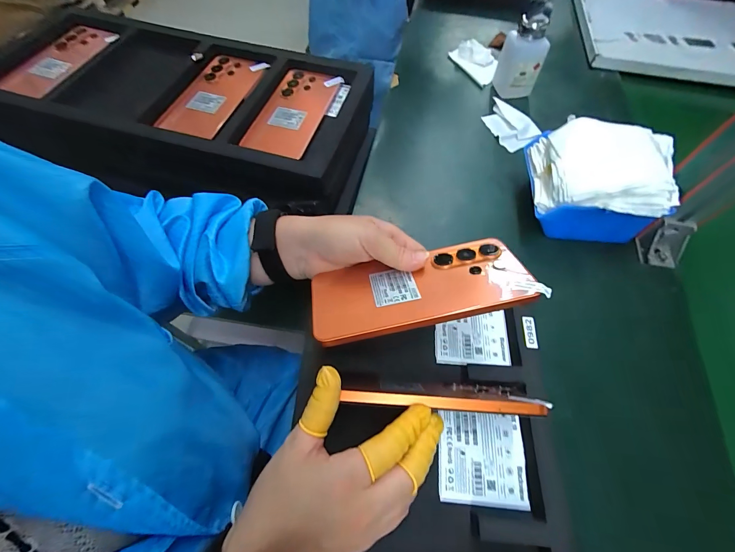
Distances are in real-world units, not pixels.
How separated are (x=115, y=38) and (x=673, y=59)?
93.3 centimetres

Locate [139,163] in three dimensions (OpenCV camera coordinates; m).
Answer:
(-0.283, -0.140, 0.406)

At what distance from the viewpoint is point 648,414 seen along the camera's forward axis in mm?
348

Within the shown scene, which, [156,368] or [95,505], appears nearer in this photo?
[95,505]

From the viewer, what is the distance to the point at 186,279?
0.296 meters

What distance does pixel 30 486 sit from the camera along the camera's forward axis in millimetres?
143

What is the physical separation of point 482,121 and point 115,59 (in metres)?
0.545

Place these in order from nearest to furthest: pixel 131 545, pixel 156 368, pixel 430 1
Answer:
pixel 131 545, pixel 156 368, pixel 430 1

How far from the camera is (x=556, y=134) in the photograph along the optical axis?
385 millimetres

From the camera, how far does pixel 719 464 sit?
0.307m

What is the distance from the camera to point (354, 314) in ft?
0.806

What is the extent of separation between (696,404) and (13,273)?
0.554m

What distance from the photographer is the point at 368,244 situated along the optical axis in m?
0.260

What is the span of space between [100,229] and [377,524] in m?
0.259

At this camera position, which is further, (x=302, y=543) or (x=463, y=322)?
(x=463, y=322)

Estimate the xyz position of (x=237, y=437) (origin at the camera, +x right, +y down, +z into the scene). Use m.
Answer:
(-0.121, 0.150, 0.304)

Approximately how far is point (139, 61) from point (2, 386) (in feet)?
1.645

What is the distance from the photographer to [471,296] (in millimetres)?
242

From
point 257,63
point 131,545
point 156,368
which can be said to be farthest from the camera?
point 257,63

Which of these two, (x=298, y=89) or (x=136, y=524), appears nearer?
(x=136, y=524)

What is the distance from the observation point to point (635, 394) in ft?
1.178

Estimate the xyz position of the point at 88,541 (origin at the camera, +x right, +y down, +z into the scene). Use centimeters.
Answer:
(-14.6, 13.9, 17.1)

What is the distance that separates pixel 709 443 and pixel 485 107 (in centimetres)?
50.5
